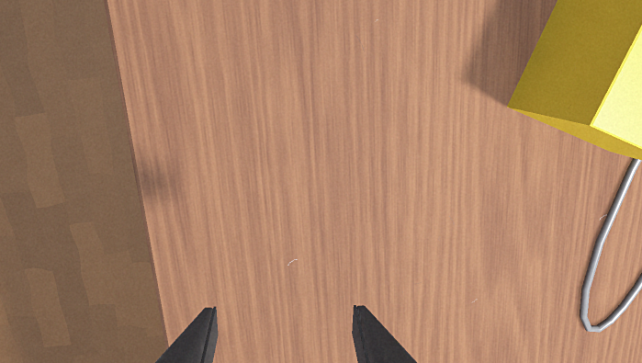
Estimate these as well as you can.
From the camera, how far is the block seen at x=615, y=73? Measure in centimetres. The depth is 18.2 cm.
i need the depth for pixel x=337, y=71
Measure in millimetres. It's roughly 214 mm from the lens.
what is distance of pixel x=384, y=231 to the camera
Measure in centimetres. It's roughly 24.3 cm from the lens.
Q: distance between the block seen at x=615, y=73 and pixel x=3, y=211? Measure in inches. Close to 35.0 in.
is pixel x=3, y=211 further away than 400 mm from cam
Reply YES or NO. YES
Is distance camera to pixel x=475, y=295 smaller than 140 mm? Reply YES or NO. NO
